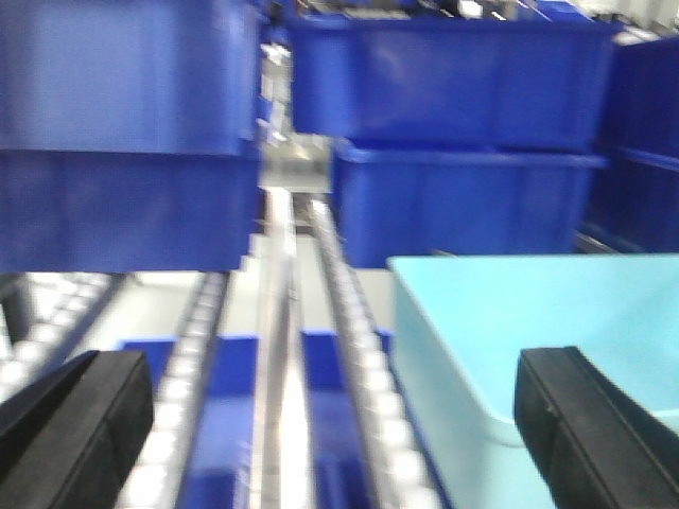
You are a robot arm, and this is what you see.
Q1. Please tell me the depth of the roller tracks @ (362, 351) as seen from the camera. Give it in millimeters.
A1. 485 millimetres

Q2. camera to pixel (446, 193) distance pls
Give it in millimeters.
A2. 702 millimetres

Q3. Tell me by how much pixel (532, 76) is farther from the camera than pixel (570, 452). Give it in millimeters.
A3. 620 millimetres

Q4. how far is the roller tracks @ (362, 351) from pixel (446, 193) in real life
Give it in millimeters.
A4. 299 millimetres

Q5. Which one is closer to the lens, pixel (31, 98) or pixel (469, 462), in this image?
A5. pixel (469, 462)

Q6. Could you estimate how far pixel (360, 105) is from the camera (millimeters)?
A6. 730 millimetres

